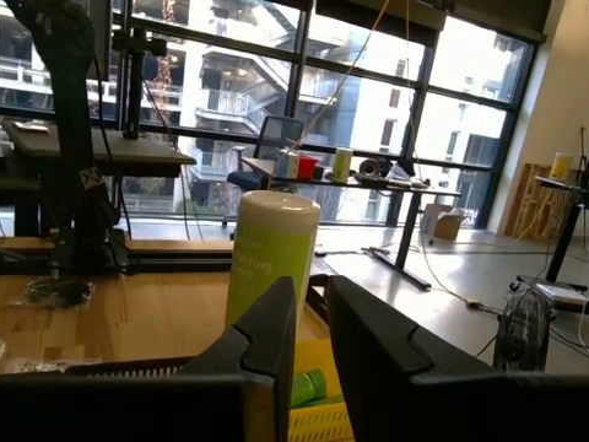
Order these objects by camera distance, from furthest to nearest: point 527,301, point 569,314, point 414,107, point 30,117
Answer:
point 414,107, point 569,314, point 30,117, point 527,301

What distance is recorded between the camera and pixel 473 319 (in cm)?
291.0

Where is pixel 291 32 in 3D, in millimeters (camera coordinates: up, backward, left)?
(1686, -3569, 32)

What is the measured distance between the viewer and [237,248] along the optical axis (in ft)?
1.669

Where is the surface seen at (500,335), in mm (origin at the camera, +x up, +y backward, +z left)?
(-517, -1820, -921)

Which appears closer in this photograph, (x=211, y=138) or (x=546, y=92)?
(x=211, y=138)

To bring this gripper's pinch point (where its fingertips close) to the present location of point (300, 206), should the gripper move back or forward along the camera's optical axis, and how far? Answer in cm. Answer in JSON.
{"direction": "forward", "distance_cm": 38.5}

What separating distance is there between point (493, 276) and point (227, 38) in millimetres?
3280

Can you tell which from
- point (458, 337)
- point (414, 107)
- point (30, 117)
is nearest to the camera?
point (458, 337)

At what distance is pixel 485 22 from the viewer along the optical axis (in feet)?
13.905

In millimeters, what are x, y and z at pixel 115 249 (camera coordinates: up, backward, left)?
(-53, -720, 330)

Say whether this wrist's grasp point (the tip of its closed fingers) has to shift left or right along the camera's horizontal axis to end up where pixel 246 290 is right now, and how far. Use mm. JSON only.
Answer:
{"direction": "left", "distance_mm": 68}

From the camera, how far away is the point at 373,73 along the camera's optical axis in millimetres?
4034

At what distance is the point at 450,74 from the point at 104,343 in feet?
15.370

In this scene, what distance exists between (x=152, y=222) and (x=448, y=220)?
3.289 m

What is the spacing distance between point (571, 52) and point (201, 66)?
4.127m

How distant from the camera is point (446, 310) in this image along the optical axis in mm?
3001

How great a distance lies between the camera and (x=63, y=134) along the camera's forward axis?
23.82 inches

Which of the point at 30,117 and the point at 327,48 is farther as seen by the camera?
the point at 327,48

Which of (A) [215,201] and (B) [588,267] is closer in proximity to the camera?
(A) [215,201]

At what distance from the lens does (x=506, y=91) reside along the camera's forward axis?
186.41 inches

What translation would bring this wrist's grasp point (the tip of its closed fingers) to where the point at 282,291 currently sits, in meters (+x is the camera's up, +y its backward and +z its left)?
(0.002, 0.016, 0.009)

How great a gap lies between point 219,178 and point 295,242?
323.2 centimetres

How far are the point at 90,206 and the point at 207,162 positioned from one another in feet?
9.751

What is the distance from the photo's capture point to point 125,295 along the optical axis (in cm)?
64.0

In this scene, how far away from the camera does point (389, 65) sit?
13.388 ft

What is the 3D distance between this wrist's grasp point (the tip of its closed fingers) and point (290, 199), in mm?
417
